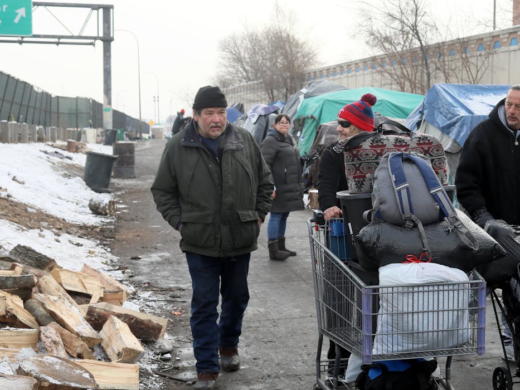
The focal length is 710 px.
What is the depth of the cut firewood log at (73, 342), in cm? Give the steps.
Edges: (52, 321), (90, 359)
Actual size ≈ 39.6 cm
Size in pixels = √((90 − 52)² + (359 − 321)²) = 54 px
Depth = focal length × actual size / size in pixels = 710 × 39.6 / 54 = 520.7 cm
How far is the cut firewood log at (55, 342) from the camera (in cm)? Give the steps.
Edges: (40, 326), (67, 358)
Actual size ≈ 30.0 cm
Size in pixels = √((67 − 40)² + (358 − 326)²) = 42 px
Depth = focal length × actual size / size in pixels = 710 × 30.0 / 42 = 507.1 cm
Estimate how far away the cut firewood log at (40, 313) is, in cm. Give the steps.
Edges: (27, 299), (48, 324)
Actual size ≈ 25.2 cm
Size in pixels = √((48 − 27)² + (324 − 299)²) = 33 px
Depth = focal length × actual size / size in pixels = 710 × 25.2 / 33 = 542.2 cm
